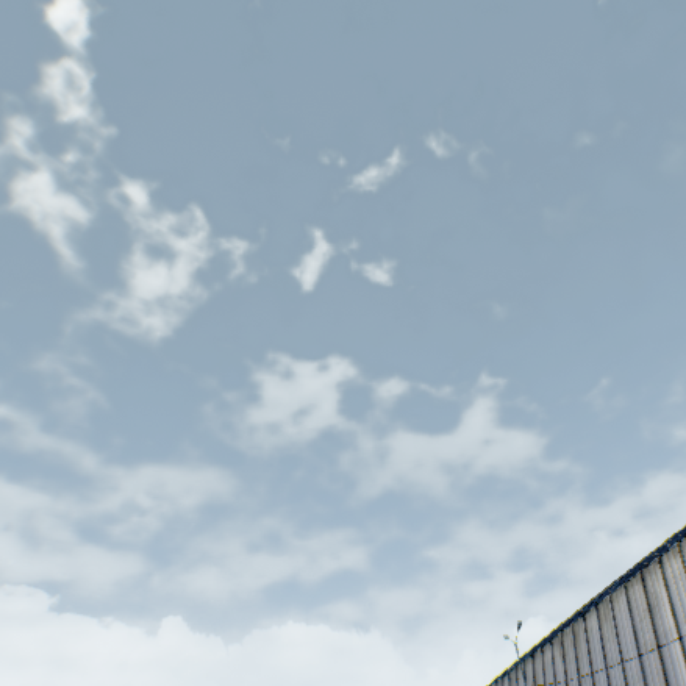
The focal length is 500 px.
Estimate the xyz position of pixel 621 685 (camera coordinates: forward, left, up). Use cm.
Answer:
(2044, -1272, -1553)

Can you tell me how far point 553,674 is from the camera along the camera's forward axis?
86.7ft

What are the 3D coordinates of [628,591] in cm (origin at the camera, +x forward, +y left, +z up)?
(2148, -1364, -1178)

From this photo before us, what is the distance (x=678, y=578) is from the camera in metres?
18.4

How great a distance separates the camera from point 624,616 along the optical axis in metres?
21.4

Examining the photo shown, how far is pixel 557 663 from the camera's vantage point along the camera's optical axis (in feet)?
87.1

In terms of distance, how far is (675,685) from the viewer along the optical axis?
678 inches

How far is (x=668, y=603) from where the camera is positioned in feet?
61.3

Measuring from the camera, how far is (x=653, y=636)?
18.9 metres

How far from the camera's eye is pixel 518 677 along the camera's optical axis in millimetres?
31206

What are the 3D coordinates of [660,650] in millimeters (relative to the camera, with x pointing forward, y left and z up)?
(18481, -13185, -12726)

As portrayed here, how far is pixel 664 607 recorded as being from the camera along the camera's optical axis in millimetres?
18838
